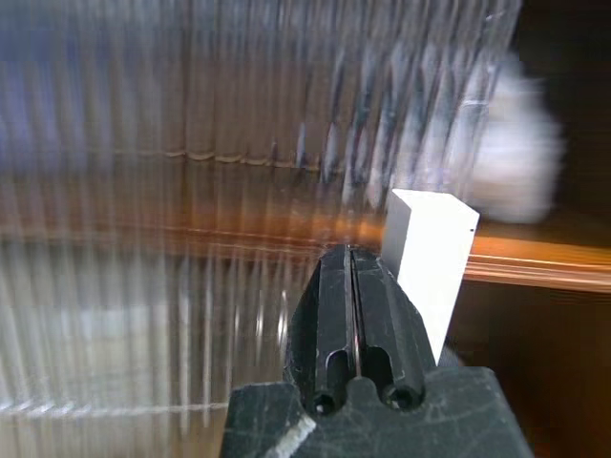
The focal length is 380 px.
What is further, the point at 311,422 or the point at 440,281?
the point at 440,281

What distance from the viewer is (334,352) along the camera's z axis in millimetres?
71

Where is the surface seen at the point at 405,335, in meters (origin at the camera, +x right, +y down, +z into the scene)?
(0.021, 0.021, 0.073)

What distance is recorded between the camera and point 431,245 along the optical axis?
103mm

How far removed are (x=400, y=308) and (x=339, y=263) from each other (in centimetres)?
2.1

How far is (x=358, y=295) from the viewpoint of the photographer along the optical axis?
8.4 centimetres

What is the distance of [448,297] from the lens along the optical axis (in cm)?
9.9

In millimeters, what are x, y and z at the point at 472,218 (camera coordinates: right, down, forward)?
(44, -3, 95)

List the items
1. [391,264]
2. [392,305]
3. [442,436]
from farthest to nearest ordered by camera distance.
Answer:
1. [391,264]
2. [392,305]
3. [442,436]

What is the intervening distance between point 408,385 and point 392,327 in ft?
0.040

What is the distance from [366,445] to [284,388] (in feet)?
0.051

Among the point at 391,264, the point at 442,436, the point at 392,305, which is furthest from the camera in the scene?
the point at 391,264

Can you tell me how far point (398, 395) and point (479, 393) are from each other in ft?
0.046

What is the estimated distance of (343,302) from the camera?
8.1 centimetres

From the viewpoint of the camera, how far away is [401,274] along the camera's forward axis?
10.4 cm

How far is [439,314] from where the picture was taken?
9.6 cm

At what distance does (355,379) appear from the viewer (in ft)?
0.211

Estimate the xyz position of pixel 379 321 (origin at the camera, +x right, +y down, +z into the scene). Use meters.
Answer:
(0.016, 0.018, 0.075)

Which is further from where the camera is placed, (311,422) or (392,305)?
(392,305)

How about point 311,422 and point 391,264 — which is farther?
point 391,264

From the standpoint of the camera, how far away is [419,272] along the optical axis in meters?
0.105
